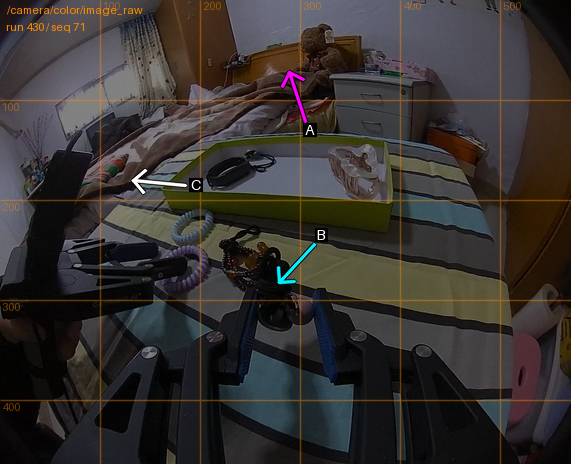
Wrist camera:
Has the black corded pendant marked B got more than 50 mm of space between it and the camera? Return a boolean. True
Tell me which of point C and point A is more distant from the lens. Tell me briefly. The farther one is point A.
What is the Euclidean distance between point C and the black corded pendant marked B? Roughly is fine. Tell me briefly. The distance is about 678 mm.
